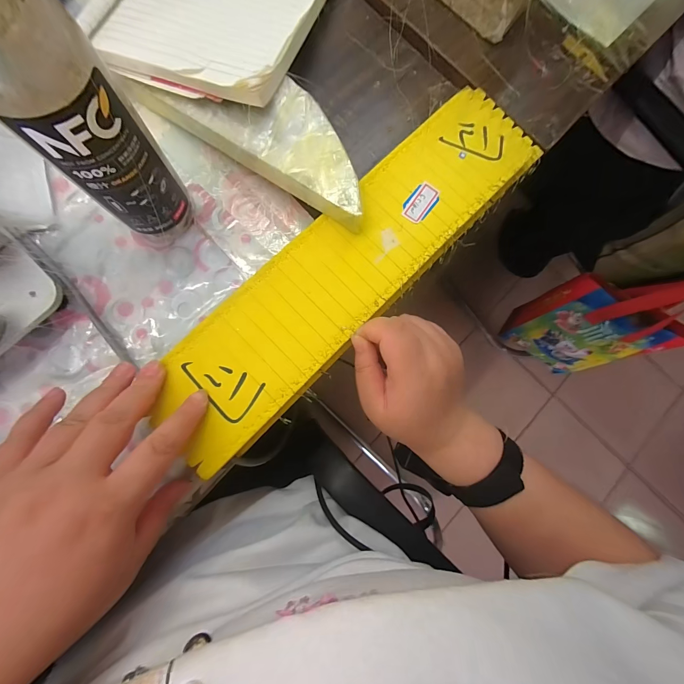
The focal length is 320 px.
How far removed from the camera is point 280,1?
0.256 metres

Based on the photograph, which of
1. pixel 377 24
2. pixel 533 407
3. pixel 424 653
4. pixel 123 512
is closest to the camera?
pixel 424 653

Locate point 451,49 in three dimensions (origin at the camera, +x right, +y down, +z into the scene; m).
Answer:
(0.095, -0.254, 0.279)

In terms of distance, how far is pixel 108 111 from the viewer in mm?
148

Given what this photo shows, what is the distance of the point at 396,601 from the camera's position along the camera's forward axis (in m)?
0.122

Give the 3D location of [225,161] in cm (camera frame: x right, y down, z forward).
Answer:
(-9.4, -14.7, 26.3)

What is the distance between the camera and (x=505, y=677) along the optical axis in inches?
4.10

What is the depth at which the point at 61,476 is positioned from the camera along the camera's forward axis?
0.161 meters

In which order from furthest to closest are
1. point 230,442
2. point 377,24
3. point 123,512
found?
1. point 377,24
2. point 230,442
3. point 123,512

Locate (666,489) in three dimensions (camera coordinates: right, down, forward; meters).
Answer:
(1.187, 0.536, 1.176)

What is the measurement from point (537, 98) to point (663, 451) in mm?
1513

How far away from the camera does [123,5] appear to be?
0.779 feet

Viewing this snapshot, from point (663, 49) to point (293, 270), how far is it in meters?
0.510

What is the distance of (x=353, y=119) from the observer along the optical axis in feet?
0.901

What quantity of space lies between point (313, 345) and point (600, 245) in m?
0.601

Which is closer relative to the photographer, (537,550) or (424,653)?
(424,653)

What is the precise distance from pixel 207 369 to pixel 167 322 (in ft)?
0.185

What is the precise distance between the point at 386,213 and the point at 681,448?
1.574 metres

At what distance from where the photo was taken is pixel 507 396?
0.927 m

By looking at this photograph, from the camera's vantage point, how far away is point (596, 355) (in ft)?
2.127

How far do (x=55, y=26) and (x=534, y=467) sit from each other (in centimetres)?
36.7

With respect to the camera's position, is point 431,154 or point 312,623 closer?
point 312,623

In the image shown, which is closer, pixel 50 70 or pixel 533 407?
pixel 50 70
